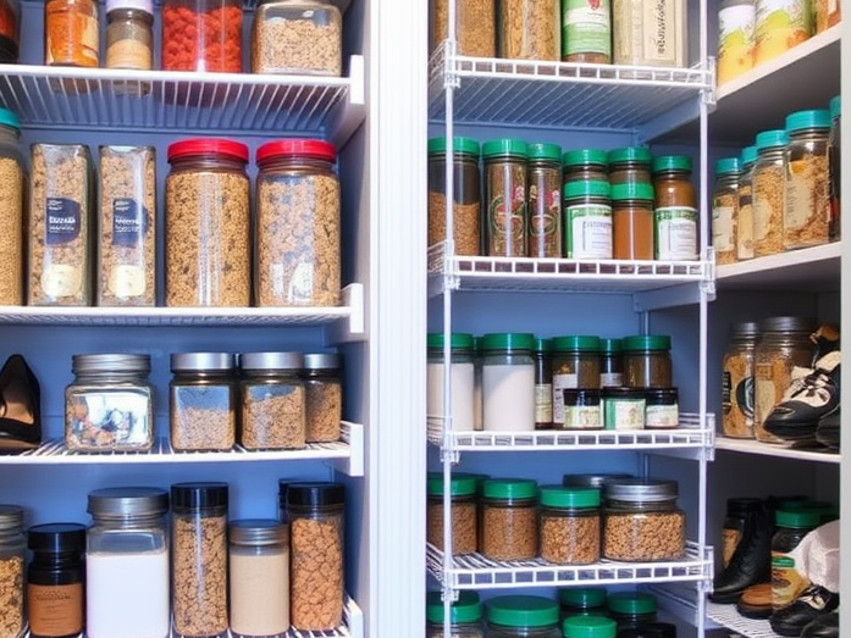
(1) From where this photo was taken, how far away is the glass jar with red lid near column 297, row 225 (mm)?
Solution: 1644 mm
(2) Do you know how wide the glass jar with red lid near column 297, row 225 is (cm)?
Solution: 10 cm
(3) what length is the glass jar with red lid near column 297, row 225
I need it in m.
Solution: 0.21 m
